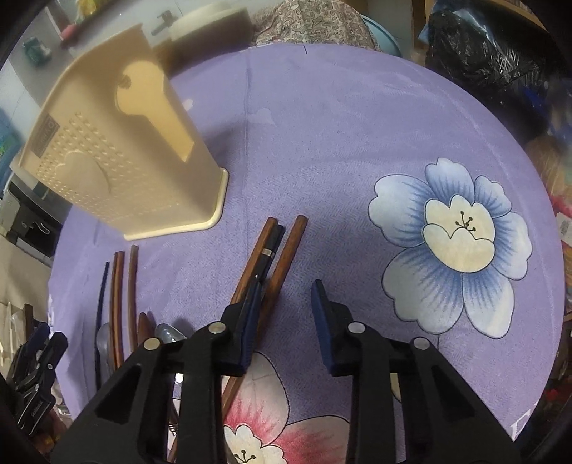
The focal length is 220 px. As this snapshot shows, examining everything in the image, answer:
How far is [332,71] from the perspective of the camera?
9.33 inches

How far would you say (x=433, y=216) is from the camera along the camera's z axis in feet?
0.413

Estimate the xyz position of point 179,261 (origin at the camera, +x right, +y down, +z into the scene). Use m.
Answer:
(-0.087, 0.025, 0.163)

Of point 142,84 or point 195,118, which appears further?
point 195,118

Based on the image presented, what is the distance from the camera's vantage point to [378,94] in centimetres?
19.4

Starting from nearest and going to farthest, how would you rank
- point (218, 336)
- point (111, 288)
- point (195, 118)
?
point (218, 336) → point (111, 288) → point (195, 118)

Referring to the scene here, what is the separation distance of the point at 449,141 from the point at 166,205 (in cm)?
24.4

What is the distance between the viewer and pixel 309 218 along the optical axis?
0.150 meters

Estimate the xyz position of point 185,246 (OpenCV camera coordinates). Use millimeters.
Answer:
(-84, 13, 168)

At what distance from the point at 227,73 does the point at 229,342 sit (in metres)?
0.420

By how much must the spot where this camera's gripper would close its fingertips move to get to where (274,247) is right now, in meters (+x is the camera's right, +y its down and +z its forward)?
(-0.009, -0.025, 0.015)

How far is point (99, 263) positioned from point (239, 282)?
0.207 metres

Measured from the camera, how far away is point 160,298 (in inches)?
6.01

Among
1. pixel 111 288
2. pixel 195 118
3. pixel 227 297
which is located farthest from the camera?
pixel 195 118

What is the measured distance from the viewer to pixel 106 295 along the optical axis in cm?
17.1

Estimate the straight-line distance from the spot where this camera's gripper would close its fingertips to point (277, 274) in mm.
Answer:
13

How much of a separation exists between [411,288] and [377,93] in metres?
0.207

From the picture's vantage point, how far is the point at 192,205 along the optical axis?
5.82 inches

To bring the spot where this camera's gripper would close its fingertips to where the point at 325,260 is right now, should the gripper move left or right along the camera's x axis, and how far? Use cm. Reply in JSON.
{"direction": "right", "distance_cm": 2.3}

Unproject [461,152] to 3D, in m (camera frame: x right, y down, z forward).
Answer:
(0.155, -0.069, 0.138)

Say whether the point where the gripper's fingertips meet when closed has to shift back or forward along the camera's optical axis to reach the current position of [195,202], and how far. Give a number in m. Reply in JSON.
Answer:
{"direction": "forward", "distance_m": 0.019}

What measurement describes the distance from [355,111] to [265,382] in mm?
240

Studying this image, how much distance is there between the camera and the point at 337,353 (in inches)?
2.74

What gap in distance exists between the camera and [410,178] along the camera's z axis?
143mm

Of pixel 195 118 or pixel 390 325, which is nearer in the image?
pixel 390 325

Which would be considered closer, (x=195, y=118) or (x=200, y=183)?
(x=200, y=183)

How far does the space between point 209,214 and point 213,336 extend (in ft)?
0.366
